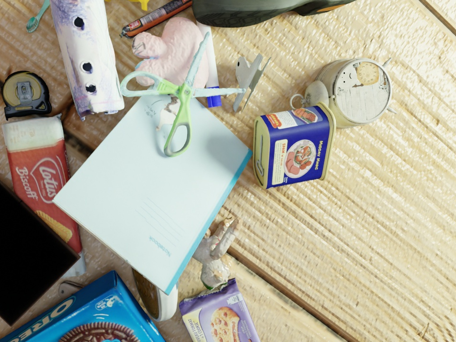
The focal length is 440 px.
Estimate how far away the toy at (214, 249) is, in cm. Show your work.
Opposite edges: (224, 219), (208, 289)
Actual size across the line of sight ≈ 10.0 cm
Size in pixels = √((224 - 208)² + (289 - 219)²) = 72 px
Depth = focal length × actual size / size in pixels = 440 × 10.0 / 72 = 61.1 cm
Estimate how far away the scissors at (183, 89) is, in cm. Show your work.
Opposite edges: (120, 91), (210, 34)
Actual size across the line of sight ≈ 13.7 cm
Size in pixels = √((210 - 120)² + (91 - 34)²) = 107 px
Depth = focal length × actual size / size in pixels = 440 × 13.7 / 107 = 56.3 cm
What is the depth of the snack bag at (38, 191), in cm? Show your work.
Opposite edges: (35, 117), (62, 277)
Actual size across the line of sight ≈ 22.2 cm
Size in pixels = √((62 - 35)² + (277 - 117)²) = 162 px
Depth = focal length × actual size / size in pixels = 440 × 22.2 / 162 = 60.3 cm
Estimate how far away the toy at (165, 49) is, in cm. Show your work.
Opposite edges: (132, 53), (205, 53)
Actual size across the line of sight ≈ 9.8 cm
Size in pixels = 205 - 132 = 73 px
Depth = focal length × actual size / size in pixels = 440 × 9.8 / 73 = 59.1 cm
